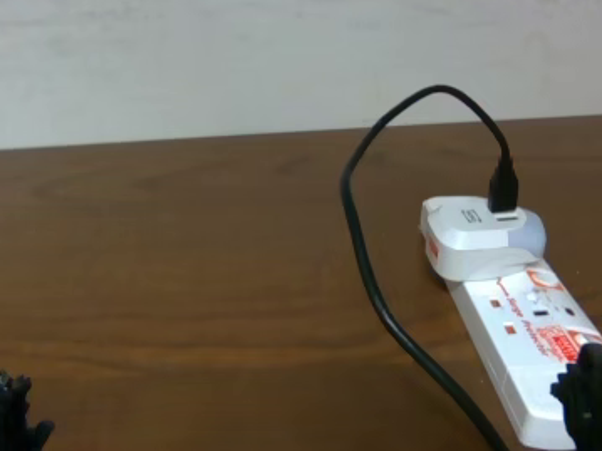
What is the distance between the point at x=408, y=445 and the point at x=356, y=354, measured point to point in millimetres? 63 millimetres
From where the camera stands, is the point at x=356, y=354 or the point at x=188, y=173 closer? the point at x=356, y=354
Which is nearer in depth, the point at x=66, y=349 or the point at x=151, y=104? the point at x=66, y=349
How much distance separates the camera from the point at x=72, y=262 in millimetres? 392 millimetres
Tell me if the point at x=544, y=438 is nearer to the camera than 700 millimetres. yes
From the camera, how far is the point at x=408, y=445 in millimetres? 269 millimetres
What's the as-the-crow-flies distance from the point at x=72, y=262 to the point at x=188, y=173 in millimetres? 150 millimetres
